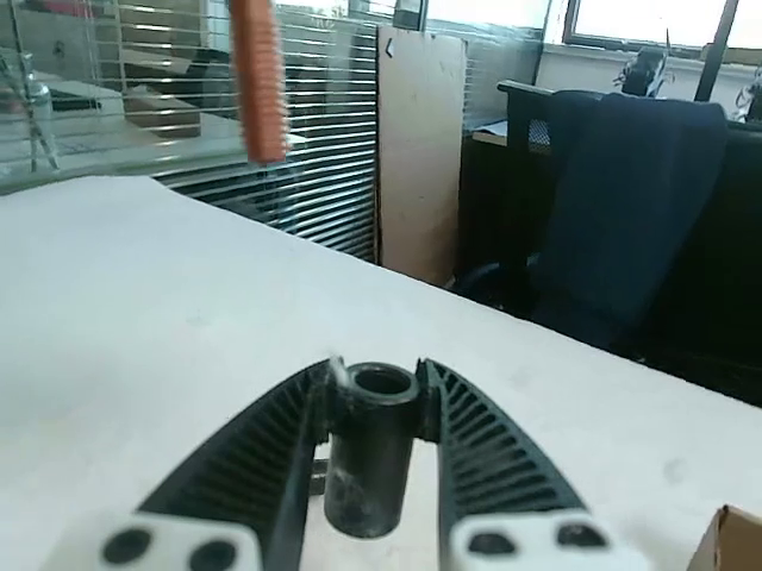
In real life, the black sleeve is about 4.1 centimetres long.
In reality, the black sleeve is 1.9 centimetres wide.
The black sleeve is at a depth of 12.1 centimetres.
